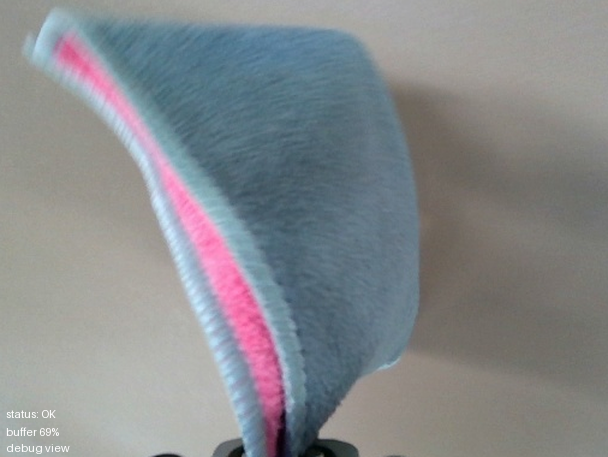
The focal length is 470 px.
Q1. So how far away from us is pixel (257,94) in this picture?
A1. 155 mm.

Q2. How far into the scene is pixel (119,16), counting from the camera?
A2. 262 mm.

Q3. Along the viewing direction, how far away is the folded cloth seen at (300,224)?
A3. 145 mm.

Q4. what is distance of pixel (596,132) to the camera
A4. 219 mm.

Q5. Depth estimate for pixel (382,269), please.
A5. 164 mm.

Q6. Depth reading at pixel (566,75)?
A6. 213 mm.

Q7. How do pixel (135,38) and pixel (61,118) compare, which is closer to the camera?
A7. Pixel (135,38).

